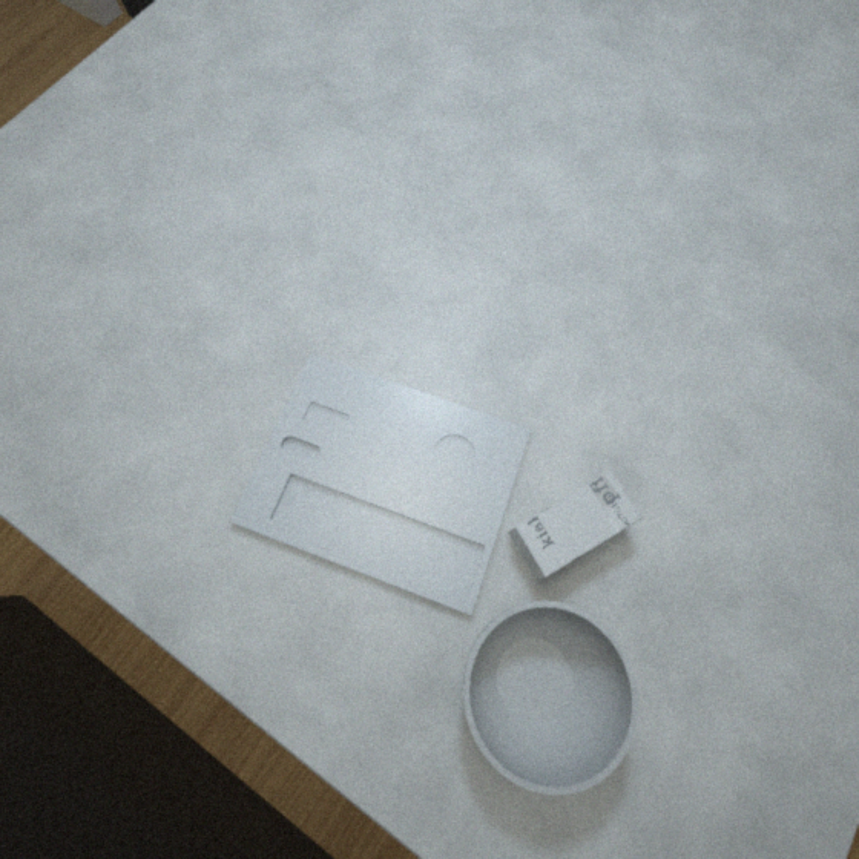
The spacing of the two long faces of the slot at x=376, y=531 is 4 cm.
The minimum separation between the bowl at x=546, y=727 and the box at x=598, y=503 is 2 cm.
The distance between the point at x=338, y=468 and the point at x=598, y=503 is 21 cm.
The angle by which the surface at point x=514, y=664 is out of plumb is 90 deg.
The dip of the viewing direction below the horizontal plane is 72 deg.
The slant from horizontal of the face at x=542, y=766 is 70 deg.
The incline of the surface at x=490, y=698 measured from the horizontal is 49 deg.
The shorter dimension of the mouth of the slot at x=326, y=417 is 2 cm.
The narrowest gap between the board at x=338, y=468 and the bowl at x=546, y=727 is 2 cm.
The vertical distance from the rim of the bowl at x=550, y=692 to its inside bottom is 5 cm.
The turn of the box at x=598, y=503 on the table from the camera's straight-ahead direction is 59 deg.
